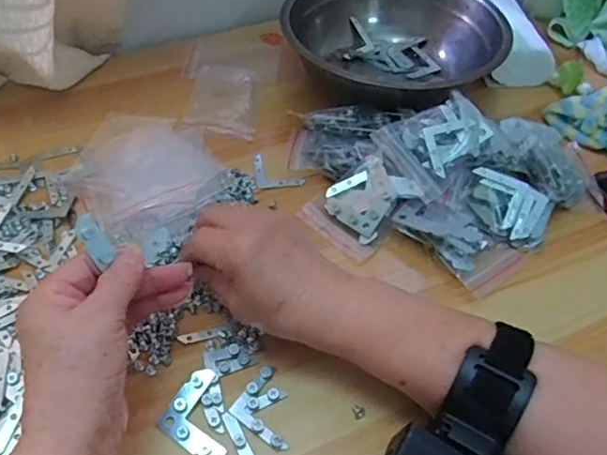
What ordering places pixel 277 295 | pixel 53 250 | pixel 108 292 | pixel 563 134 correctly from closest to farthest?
pixel 108 292 → pixel 277 295 → pixel 53 250 → pixel 563 134

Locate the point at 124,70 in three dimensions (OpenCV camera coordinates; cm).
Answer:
(-19.3, -16.9, 57.5)

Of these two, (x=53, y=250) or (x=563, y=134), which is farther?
(x=563, y=134)

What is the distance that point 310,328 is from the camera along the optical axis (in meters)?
0.323

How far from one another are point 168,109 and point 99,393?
33.5 centimetres

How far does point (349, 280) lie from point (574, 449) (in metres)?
0.141

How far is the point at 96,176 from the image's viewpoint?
0.456m

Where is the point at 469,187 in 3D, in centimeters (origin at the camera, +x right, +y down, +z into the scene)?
(13.2, -3.2, 45.1)

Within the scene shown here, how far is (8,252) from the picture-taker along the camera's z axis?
15.91 inches

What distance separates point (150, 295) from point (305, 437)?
0.417ft

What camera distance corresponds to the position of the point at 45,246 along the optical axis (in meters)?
0.414

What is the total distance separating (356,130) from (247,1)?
10.03 inches

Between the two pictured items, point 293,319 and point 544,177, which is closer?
point 293,319

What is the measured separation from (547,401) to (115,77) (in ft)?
1.603

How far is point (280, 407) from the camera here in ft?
1.130

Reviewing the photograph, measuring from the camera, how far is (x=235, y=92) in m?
0.543

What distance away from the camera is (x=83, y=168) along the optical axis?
0.465 metres

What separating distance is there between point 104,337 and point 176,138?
0.258 metres

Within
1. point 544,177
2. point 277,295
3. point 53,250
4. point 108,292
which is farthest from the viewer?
point 544,177

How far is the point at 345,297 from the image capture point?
326mm

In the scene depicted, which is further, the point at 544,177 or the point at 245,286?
the point at 544,177

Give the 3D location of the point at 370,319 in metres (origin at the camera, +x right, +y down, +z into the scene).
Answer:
(0.037, 0.052, 0.318)

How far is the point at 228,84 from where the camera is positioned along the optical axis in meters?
0.550
